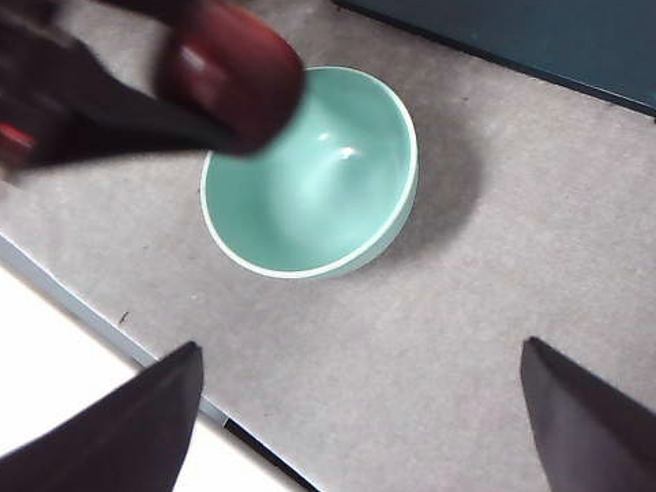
Pixel (311, 334) appears at a camera distance of fourteen inches.
Of pixel (397, 425) and pixel (56, 476), the more distant from the viewpoint is pixel (397, 425).
The depth of pixel (302, 386) is thirteen inches.
The camera sees pixel (318, 288) at a depth of fourteen inches.
The camera is separated from pixel (482, 172) by thirteen inches.
Measured from the camera, pixel (77, 296) is sixteen inches away.
